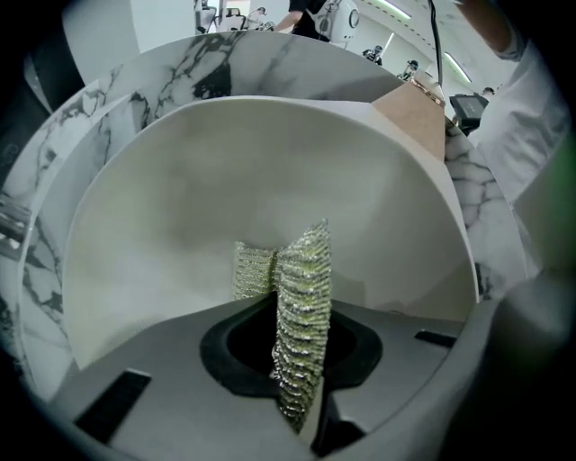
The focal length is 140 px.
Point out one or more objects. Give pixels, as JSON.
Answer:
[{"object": "silvery-yellow mesh scrubber", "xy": [304, 271]}]

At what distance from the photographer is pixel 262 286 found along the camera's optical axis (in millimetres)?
106

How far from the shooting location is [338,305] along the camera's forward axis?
7.3 cm

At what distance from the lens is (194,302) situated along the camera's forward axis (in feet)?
0.36

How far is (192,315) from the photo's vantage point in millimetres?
58

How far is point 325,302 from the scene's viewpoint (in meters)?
0.07

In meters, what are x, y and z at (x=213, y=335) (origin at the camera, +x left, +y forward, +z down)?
(0.033, 0.048, 0.049)

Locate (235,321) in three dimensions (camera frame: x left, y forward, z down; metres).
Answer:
(0.027, 0.060, 0.049)

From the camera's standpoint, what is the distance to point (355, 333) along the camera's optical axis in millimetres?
50

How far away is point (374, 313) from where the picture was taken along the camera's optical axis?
2.43 inches

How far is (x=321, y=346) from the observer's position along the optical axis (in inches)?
2.42
